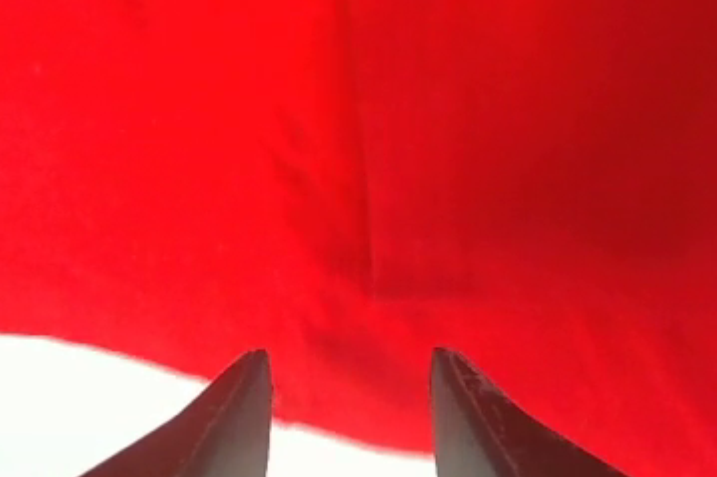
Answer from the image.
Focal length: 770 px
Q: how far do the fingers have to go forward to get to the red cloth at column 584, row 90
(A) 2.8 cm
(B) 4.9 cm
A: (B) 4.9 cm
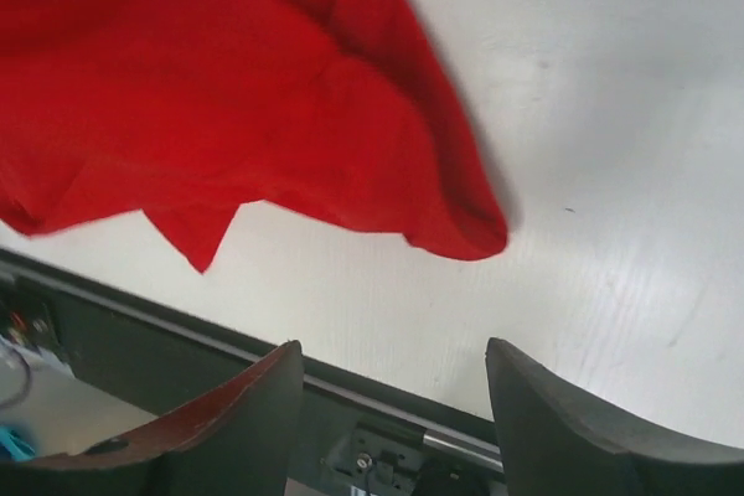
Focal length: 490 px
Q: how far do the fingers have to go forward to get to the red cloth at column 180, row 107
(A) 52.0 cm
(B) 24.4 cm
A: (B) 24.4 cm
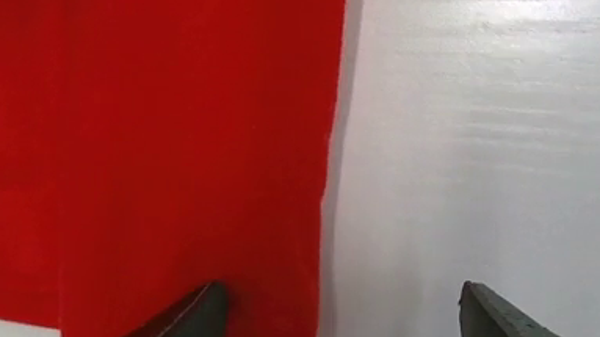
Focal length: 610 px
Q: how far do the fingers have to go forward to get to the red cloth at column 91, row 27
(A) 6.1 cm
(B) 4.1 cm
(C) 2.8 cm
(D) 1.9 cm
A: (A) 6.1 cm
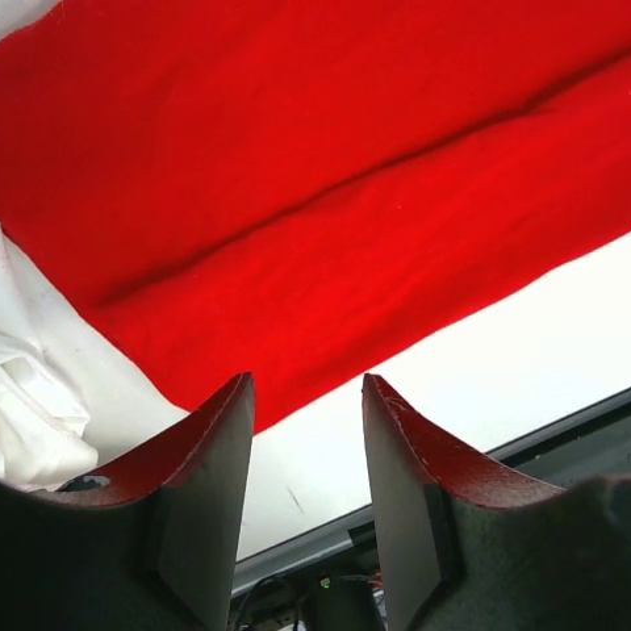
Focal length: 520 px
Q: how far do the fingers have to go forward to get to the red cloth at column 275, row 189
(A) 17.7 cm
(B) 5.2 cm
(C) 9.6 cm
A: (C) 9.6 cm
